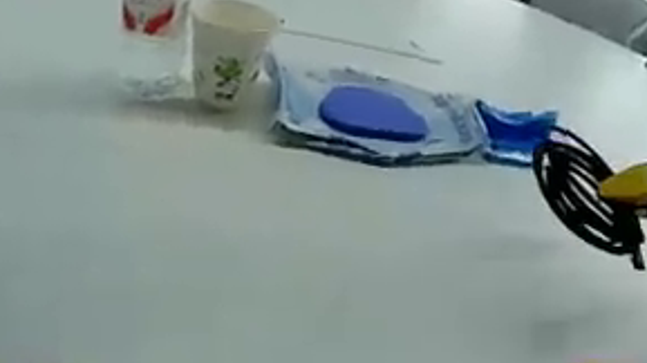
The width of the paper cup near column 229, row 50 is 0.06m.
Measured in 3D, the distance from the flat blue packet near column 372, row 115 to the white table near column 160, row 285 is 0.26m.
